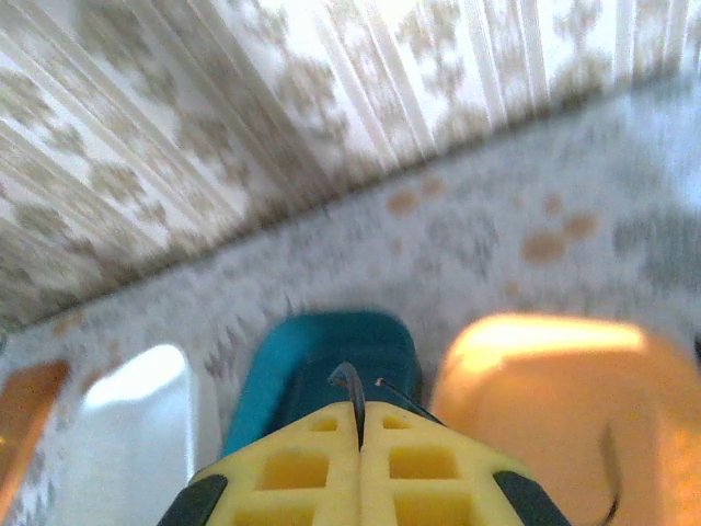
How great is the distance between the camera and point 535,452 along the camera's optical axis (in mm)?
321

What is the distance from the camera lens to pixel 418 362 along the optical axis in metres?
0.405

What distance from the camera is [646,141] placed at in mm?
429

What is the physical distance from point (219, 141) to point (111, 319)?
0.352 meters

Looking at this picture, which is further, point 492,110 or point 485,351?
point 492,110

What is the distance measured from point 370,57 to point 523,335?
317 millimetres

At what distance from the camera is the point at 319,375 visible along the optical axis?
438 mm

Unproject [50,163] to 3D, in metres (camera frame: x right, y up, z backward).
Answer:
(-0.371, 0.121, -0.518)

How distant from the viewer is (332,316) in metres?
0.406

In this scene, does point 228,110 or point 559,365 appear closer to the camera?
point 559,365

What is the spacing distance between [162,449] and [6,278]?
1.431 feet

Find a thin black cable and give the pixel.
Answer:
(357, 397)

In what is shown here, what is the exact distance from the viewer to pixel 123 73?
17.35 inches

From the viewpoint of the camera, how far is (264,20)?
0.412 metres

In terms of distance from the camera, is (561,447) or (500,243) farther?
(500,243)

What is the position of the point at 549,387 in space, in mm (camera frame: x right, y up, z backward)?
(157, -100, -341)

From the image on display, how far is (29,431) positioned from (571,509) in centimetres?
65.3

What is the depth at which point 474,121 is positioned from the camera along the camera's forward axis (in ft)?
1.691
